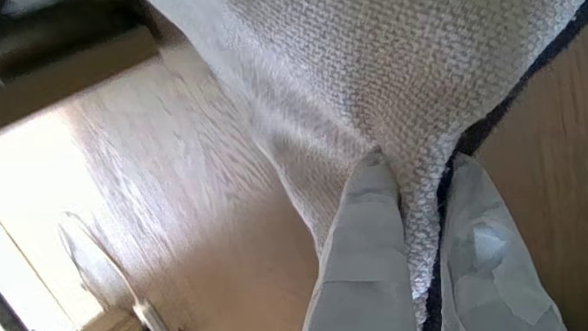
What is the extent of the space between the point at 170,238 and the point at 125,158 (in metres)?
0.181

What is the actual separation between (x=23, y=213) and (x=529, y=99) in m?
1.898

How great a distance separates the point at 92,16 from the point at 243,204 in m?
0.322

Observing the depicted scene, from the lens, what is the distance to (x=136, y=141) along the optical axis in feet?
3.339

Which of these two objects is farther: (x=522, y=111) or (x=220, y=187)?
(x=220, y=187)

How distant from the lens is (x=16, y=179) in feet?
5.819

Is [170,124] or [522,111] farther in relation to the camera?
[170,124]

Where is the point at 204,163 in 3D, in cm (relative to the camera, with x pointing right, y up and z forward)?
(-13.4, 0.2, 87.9)

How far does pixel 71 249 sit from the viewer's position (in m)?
1.726

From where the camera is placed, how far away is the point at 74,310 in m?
2.200

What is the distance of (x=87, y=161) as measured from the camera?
1256mm

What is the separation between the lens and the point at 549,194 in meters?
0.468

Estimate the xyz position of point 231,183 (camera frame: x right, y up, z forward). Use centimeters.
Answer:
(-9.1, -2.8, 85.3)

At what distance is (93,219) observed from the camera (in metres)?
1.427

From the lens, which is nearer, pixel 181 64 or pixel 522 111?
pixel 522 111

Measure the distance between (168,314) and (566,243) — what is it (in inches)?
44.77

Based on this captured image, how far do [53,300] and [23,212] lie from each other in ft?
1.947

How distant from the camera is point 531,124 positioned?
447 millimetres

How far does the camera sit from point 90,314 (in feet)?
6.702

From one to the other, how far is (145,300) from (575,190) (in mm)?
1257

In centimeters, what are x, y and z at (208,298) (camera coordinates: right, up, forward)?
(-17.4, -27.4, 116.5)
